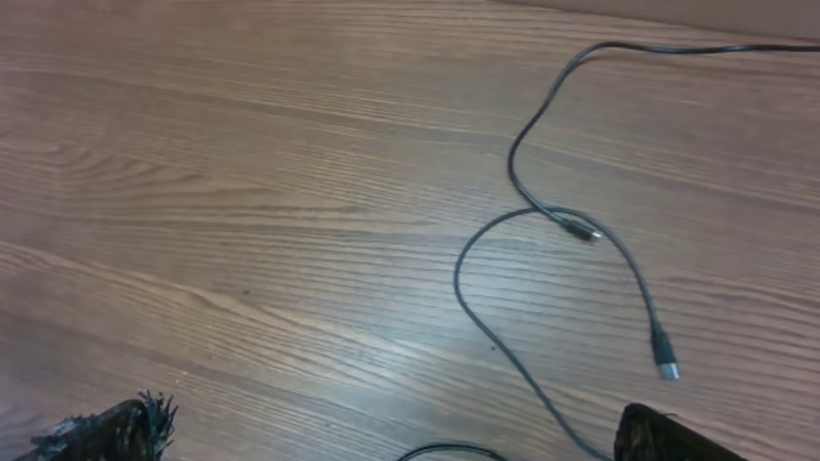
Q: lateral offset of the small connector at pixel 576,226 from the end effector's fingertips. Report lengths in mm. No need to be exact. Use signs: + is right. 171
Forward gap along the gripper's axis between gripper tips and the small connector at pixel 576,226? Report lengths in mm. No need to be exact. 338
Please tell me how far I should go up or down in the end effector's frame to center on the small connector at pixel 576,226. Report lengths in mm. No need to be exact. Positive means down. 86
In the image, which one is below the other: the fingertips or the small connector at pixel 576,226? the fingertips
